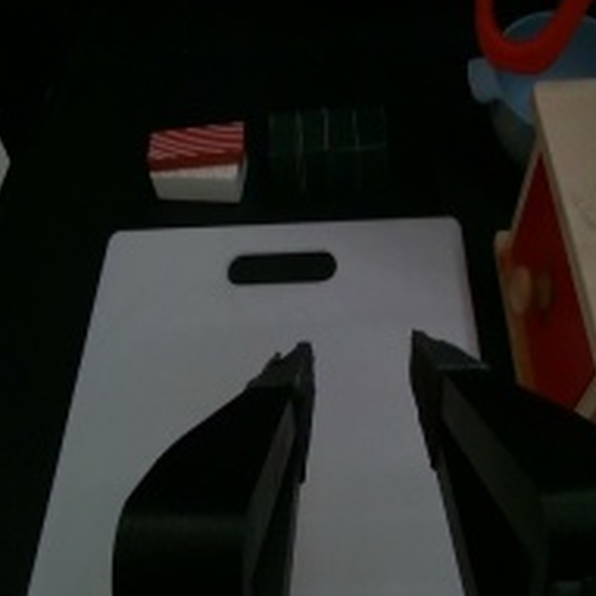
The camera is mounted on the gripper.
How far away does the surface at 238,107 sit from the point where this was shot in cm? 41.0 cm
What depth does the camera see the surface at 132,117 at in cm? 42.0 cm
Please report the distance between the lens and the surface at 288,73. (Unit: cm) 42.3 cm
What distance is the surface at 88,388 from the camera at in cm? 30.9 cm
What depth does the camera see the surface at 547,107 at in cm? 24.1 cm
